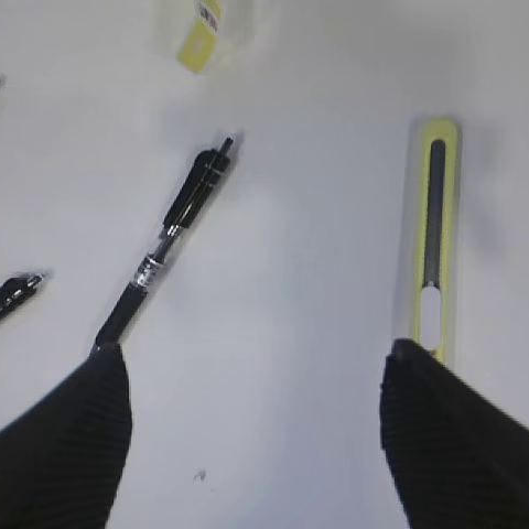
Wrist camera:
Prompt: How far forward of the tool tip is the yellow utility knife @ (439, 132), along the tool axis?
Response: 142 mm.

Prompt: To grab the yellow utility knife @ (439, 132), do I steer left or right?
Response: Right.

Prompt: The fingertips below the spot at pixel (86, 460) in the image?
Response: No.

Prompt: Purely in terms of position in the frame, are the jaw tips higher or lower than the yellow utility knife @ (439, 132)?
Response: Lower.

